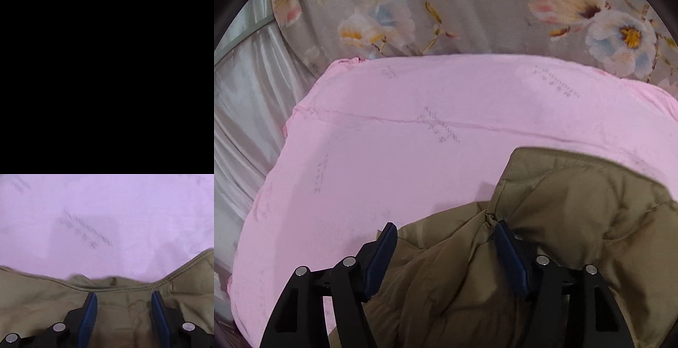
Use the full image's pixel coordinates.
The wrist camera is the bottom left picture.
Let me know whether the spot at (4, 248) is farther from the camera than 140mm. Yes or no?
Yes.
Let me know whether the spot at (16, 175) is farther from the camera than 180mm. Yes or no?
Yes.
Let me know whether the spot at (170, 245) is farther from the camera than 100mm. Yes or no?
Yes.
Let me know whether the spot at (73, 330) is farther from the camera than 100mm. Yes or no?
No.
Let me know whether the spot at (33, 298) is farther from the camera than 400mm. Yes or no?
No.
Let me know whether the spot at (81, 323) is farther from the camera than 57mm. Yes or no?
Yes.
